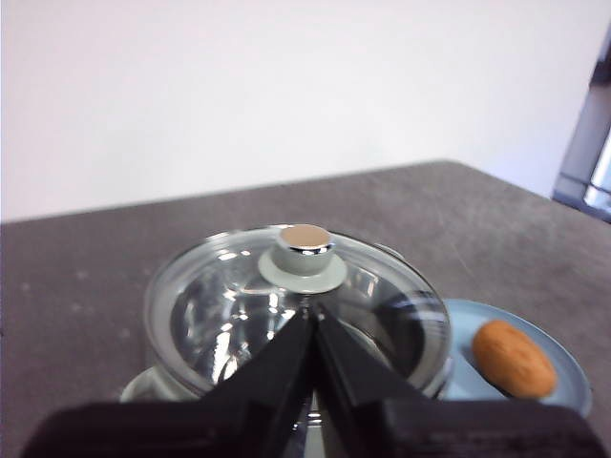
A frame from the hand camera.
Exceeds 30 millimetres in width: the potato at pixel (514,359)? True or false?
True.
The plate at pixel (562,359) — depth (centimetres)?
49.6 centimetres or so.
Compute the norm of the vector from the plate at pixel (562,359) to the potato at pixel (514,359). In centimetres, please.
Around 9.7 centimetres, point to point.
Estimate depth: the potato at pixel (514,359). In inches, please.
Approximately 17.4 inches.
